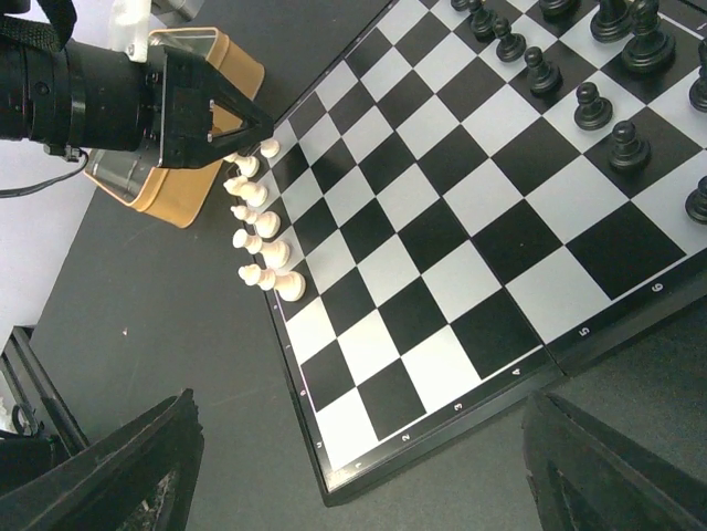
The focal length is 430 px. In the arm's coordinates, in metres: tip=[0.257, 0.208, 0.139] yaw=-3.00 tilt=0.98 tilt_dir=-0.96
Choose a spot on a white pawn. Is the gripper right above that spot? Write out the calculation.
White pawn: pixel (291, 284)
Where the gripper would land: (514, 427)
Offset right in the image ≈ -0.125 m
Offset up in the image ≈ 0.087 m
Image right, in the arm's axes = (cos(yaw), sin(yaw)) = (cos(-3.00), sin(-3.00)) = (-0.990, -0.141)
Image up, in the arm's axes = (-sin(yaw), cos(yaw)) = (0.141, -0.990)
Move = offset right × image right + offset up × image up = -0.125 × (-0.990, -0.141) + 0.087 × (0.141, -0.990) = (0.136, -0.069) m
Target = tip + move = (0.257, 0.208) + (0.136, -0.069) = (0.393, 0.139) m
Distance to move = √(0.136² + (-0.069)²) = 0.153 m
Lined up (within 0.02 m)? 0.153 ≥ 0.02, so no
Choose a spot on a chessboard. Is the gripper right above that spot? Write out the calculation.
Chessboard: pixel (477, 254)
Where the gripper would land: (514, 427)
Offset right in the image ≈ -0.007 m
Offset up in the image ≈ 0.081 m
Image right, in the arm's axes = (cos(yaw), sin(yaw)) = (cos(-3.00), sin(-3.00)) = (-0.990, -0.141)
Image up, in the arm's axes = (-sin(yaw), cos(yaw)) = (0.141, -0.990)
Move = offset right × image right + offset up × image up = -0.007 × (-0.990, -0.141) + 0.081 × (0.141, -0.990) = (0.018, -0.079) m
Target = tip + move = (0.257, 0.208) + (0.018, -0.079) = (0.275, 0.129) m
Distance to move = √(0.018² + (-0.079)²) = 0.081 m
Lined up (within 0.02 m)? 0.081 ≥ 0.02, so no
